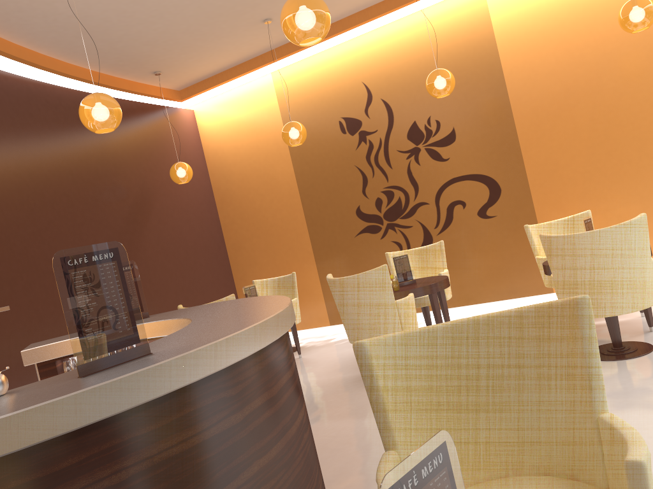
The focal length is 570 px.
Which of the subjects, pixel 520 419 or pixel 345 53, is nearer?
pixel 520 419

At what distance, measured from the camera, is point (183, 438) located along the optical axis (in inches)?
71.3

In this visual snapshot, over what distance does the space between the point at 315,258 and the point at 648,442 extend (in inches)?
226

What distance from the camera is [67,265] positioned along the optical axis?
1834 mm

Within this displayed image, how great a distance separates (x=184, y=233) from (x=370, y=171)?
2808mm

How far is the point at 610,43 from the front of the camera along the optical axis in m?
6.18

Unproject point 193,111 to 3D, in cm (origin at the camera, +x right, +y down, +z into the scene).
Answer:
(-209, -209, 889)

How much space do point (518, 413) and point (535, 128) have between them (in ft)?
18.0

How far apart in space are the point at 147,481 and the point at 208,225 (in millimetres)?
7145

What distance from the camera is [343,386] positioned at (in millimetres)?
5153

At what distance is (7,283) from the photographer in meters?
5.24

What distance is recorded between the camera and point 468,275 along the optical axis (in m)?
7.20

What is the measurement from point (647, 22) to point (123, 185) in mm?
5984

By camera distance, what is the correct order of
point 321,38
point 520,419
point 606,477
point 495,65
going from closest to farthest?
point 606,477 → point 520,419 → point 321,38 → point 495,65

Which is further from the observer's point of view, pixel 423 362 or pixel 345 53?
pixel 345 53

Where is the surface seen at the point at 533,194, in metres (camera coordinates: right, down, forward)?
(2.46, -0.60, 6.73)

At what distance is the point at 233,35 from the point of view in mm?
6844

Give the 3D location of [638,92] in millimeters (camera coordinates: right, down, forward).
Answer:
(3368, -1644, 6115)

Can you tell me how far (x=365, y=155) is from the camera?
7658 millimetres

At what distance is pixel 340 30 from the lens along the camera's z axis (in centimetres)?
714

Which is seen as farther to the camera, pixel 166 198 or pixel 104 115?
pixel 166 198

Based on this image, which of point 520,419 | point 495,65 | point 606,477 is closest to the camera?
point 606,477

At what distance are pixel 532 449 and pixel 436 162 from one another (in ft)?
18.7
